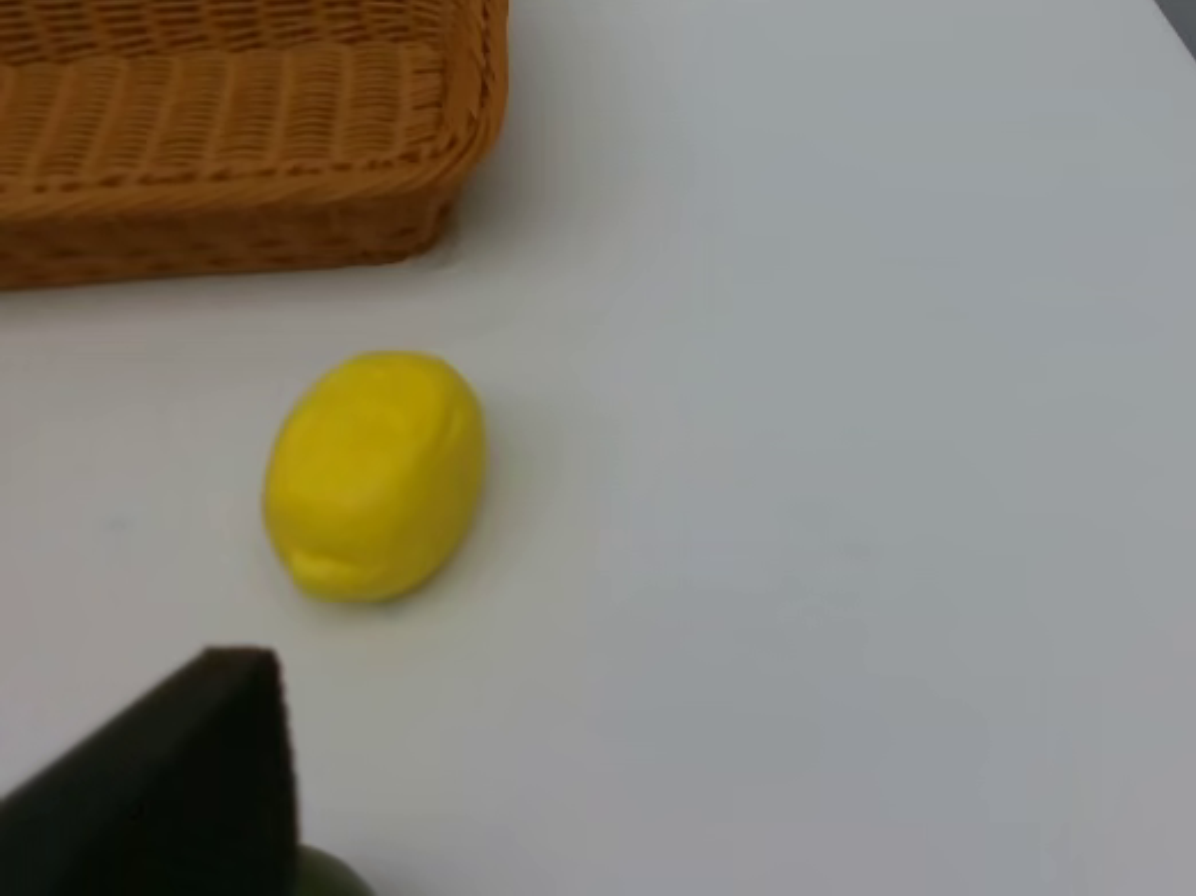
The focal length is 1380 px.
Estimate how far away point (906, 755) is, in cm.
39.3
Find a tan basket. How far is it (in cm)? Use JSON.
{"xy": [246, 88], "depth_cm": 62.0}
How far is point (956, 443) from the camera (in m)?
0.474
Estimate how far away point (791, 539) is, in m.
0.447
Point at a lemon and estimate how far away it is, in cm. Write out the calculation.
Pixel: (374, 477)
Edges: (374, 354), (374, 599)
Size in pixels = 599 - 354 = 245 px
Physical size: about 7.8 cm
Distance from the camera = focal length * physical size / size in pixels = 1380 * 7.8 / 245 = 43.9 cm
